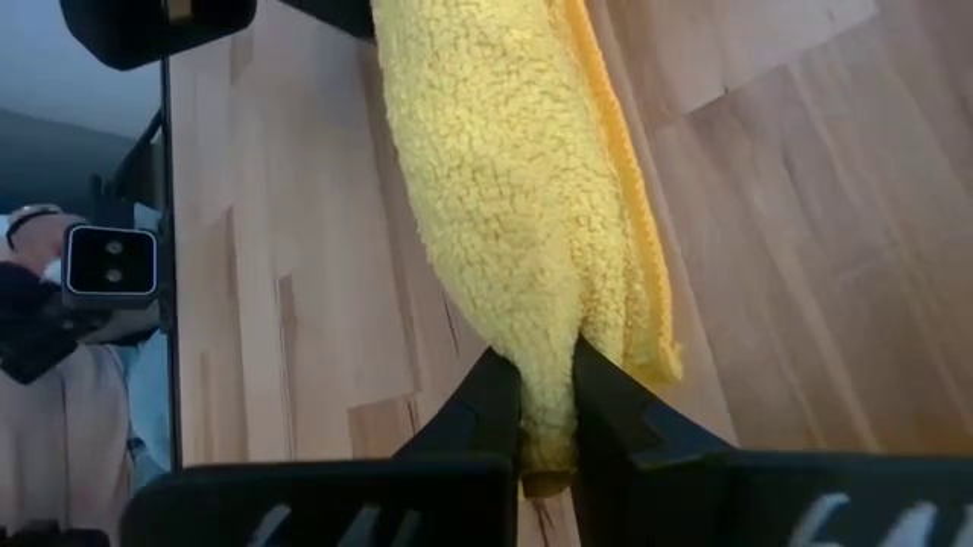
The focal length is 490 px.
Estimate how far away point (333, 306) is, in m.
0.175
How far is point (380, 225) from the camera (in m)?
0.160
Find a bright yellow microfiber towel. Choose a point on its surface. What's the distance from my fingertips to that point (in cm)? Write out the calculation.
Where the fingertips would meet: at (542, 359), depth: about 10.9 cm
Bright yellow microfiber towel: at (522, 169), depth: about 10.1 cm
Ahead = object depth - fingertip depth = 10.1 - 10.9 = -0.8 cm
Right of the fingertips: about -0.5 cm
Down from the fingertips: about -4.0 cm
Straight-line distance = sqrt(ahead^2 + right^2 + down^2) = sqrt((-0.8)^2 + (-0.5)^2 + (-4.0)^2) = 4.1 cm
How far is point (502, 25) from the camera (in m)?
0.108
